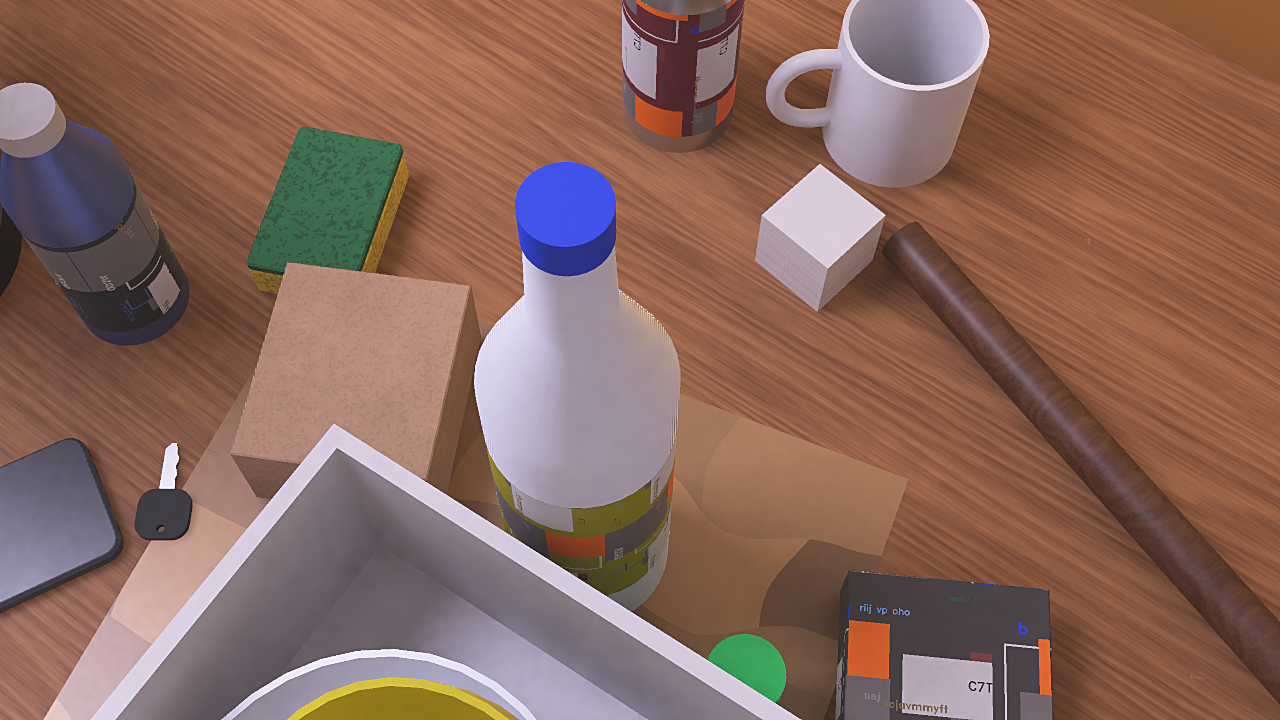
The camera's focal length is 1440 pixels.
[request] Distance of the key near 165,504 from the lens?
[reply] ~69.9 cm
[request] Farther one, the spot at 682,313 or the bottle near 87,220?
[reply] The spot at 682,313
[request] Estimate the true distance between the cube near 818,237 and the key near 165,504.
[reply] ~34.8 cm
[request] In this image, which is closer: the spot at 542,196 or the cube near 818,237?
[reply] The spot at 542,196
